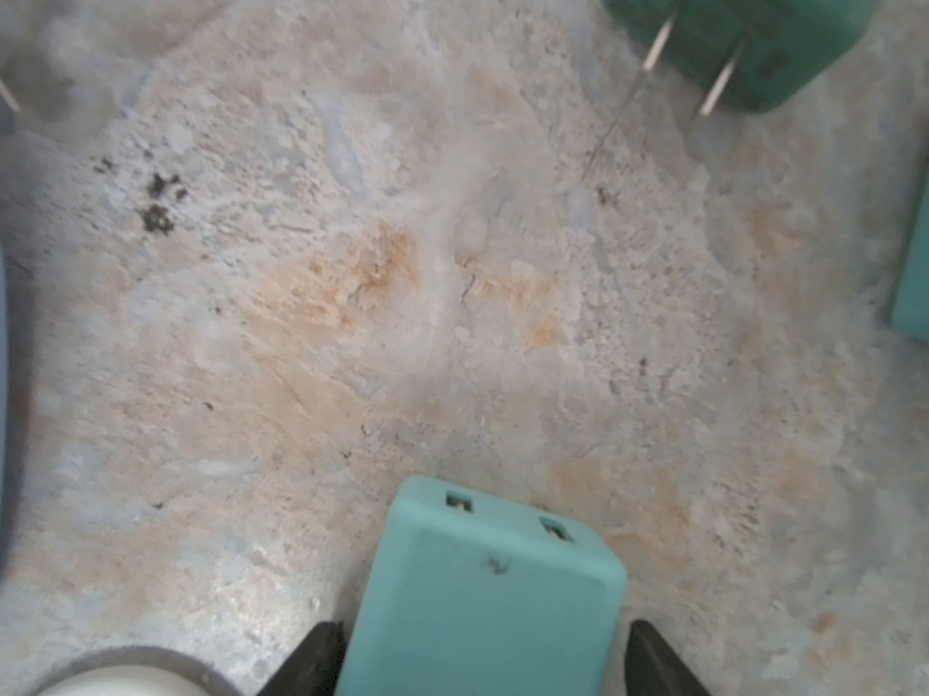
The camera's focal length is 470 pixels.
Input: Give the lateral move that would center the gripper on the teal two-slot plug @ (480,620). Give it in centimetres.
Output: 0.2 to the right
